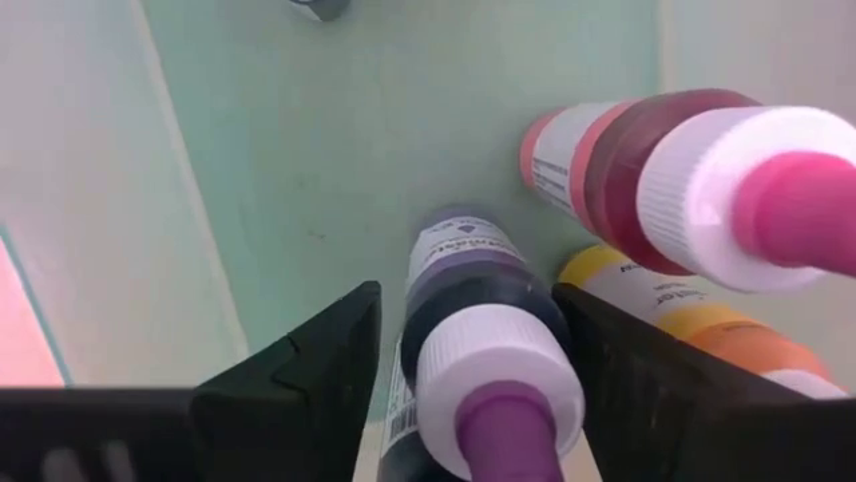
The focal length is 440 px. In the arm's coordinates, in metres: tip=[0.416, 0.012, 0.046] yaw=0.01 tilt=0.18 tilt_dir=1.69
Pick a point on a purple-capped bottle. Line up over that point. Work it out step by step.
Purple-capped bottle: pixel (484, 362)
Spot straight below the gripper: (469, 315)
Offset right in the picture ≈ -0.001 m
Offset up in the picture ≈ 0.008 m (measured parallel to the ground, though from here the point appears below the landing spot)
Picture right, in the arm's axes = (cos(yaw), sin(yaw)) = (cos(0.01), sin(0.01)) = (1.000, 0.010)
Picture up, in the arm's axes = (-sin(yaw), cos(yaw)) = (-0.010, 1.000)
Move = offset right · picture right + offset up · picture up = -0.001 · (1.000, 0.010) + 0.008 · (-0.010, 1.000) = (-0.001, 0.008) m
New position = tip + move = (0.416, 0.012) + (-0.001, 0.008) = (0.415, 0.020) m
Length of the move = √((-0.001)² + 0.008²) = 0.008 m
Lined up to begin with (within 0.02 m)? 0.008 < 0.02, so yes
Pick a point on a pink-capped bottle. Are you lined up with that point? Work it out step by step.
Pink-capped bottle: pixel (722, 166)
Spot straight below the gripper: (469, 315)
Offset right in the picture ≈ 0.030 m
Offset up in the picture ≈ 0.038 m
Picture right, in the arm's axes = (cos(yaw), sin(yaw)) = (cos(0.01), sin(0.01)) = (1.000, 0.010)
Picture up, in the arm's axes = (-sin(yaw), cos(yaw)) = (-0.010, 1.000)
Move = offset right · picture right + offset up · picture up = 0.030 · (1.000, 0.010) + 0.038 · (-0.010, 1.000) = (0.030, 0.038) m
New position = tip + move = (0.416, 0.012) + (0.030, 0.038) = (0.446, 0.050) m
Length of the move = √(0.030² + 0.038²) = 0.048 m
Lined up (within 0.02 m)? 0.048 ≥ 0.02, so no
